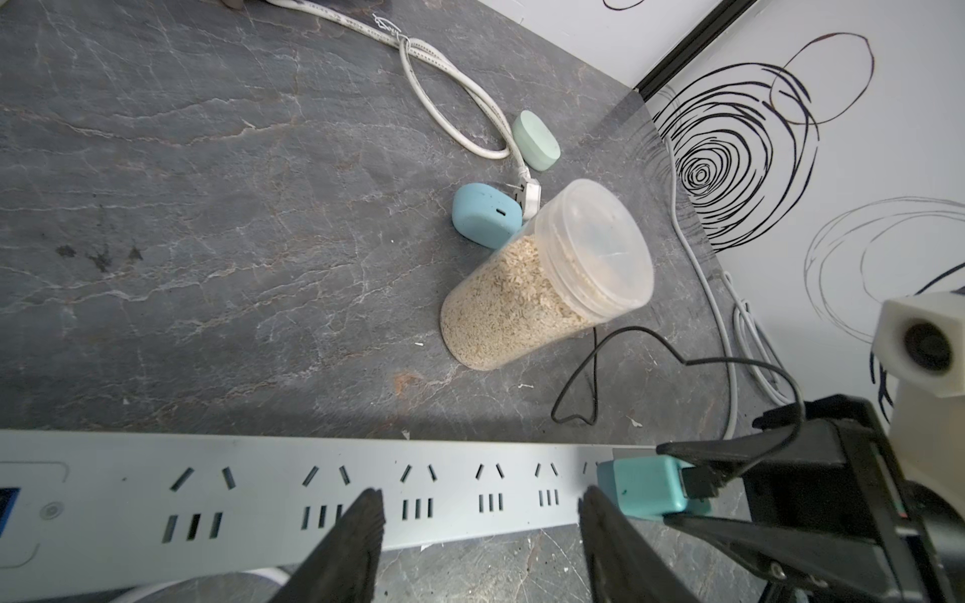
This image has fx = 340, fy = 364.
Judging by the wrist camera, the tool tip reaches alignment with the grey power strip located at [125, 509] by moving down.
Relative to the jaws, the side-to-side position of the grey power strip located at [125, 509] is 11.6 cm left.
For the fingers to line up with the plugged-in teal charger located at [641, 484], the hand should shift 9.2 cm right.
